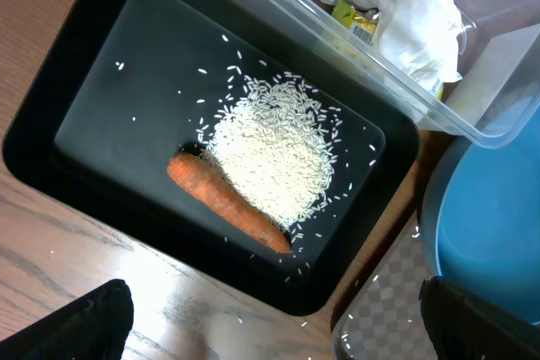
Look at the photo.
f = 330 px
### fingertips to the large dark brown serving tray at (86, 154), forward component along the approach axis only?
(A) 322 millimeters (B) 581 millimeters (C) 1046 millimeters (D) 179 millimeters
(D) 179 millimeters

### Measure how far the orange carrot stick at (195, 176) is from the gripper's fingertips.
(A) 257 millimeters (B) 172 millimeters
(B) 172 millimeters

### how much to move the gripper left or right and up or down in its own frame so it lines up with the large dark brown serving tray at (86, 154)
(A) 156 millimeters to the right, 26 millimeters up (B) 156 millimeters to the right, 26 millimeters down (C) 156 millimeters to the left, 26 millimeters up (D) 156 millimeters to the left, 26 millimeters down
(D) 156 millimeters to the left, 26 millimeters down

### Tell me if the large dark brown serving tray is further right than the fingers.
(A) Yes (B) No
(B) No

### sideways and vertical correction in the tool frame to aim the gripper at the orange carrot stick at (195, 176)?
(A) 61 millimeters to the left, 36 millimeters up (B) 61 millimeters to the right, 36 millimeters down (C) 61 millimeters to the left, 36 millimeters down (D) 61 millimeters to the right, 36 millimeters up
(C) 61 millimeters to the left, 36 millimeters down

